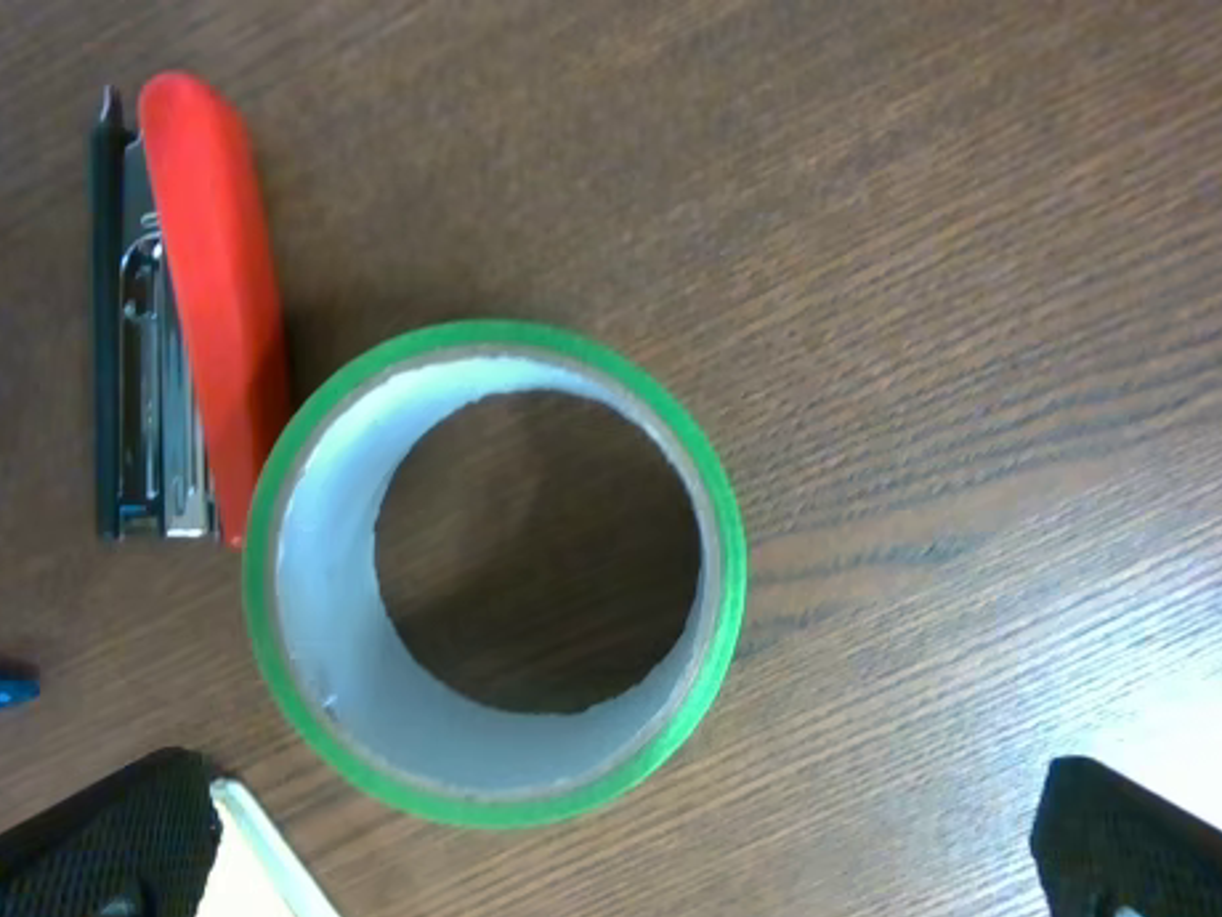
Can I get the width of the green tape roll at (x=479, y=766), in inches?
3.5 inches
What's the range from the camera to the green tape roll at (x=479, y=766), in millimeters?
163 millimeters
